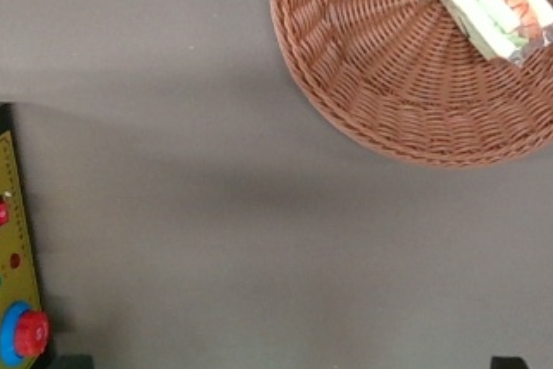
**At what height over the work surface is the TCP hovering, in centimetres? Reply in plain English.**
To bring its tips level with the work surface, the hand must descend 44.1 cm.

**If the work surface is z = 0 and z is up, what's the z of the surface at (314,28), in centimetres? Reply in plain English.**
The surface at (314,28) is 2.7 cm above the work surface.

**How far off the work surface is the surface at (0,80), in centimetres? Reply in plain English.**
The surface at (0,80) is 0.0 cm above the work surface.

